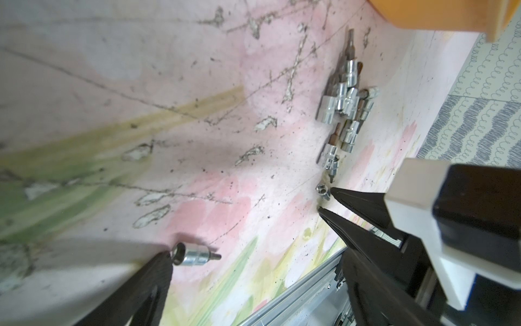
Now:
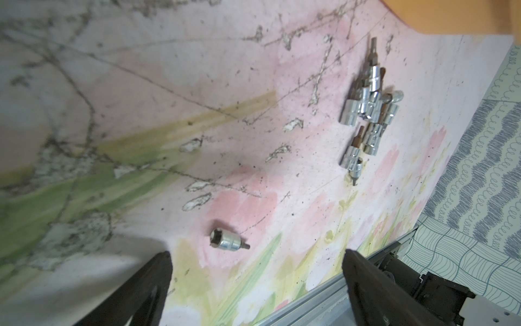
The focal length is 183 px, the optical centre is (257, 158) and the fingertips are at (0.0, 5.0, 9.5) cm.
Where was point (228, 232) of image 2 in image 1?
[193, 246]
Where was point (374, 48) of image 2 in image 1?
[351, 41]
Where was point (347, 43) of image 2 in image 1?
[324, 33]
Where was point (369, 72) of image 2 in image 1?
[346, 67]
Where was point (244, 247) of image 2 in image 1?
[214, 258]
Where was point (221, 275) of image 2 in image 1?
[189, 289]
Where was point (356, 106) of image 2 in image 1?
[333, 103]
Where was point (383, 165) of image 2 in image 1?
[360, 160]
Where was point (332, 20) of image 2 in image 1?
[306, 6]
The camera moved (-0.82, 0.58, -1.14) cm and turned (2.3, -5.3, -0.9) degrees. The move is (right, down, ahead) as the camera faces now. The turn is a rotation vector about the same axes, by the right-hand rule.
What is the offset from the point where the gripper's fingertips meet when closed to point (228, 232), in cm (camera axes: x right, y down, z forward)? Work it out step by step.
Same point in image 1: (193, 246)
Lens distortion: small
With the camera's turn undone = (193, 246) rotated by (-2.3, 5.3, 0.9) degrees = (209, 252)
Parallax in y = 252 - 232 = 20 px
Pixels from centre = 252 - 158 = 94 px
Depth = (focal length × move down - pixels from centre × move ahead) / parallax = (183 × 0.58 - 94 × (-1.14)) / 20 = (106.14 - (-107.16)) / 20 = 213.3 / 20 = 10.7 cm
Right of the camera ≈ -1.7 cm
Down from the camera ≈ 4.0 cm
From the fingertips = (right, down, depth) - fingertips = (-1.7, 4.0, 10.7) - (0.0, 5.0, 9.5) = (-1.7, -1.0, 1.2) cm
Would the fingertips close on that exact spot? no
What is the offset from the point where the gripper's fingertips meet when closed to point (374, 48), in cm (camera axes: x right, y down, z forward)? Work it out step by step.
Same point in image 1: (351, 41)
Lens distortion: small
With the camera's turn undone = (351, 41) rotated by (-2.3, 5.3, 0.9) degrees = (373, 47)
Parallax in x = 373 - 374 = -1 px, too small to triangulate
Depth ≈ 13.1 cm
Right of the camera ≈ 8.4 cm
Down from the camera ≈ -7.4 cm
From the fingertips = (right, down, depth) - fingertips = (8.4, -7.4, 13.1) - (0.0, 5.0, 9.5) = (8.4, -12.4, 3.6) cm
Would the fingertips close on that exact spot? no
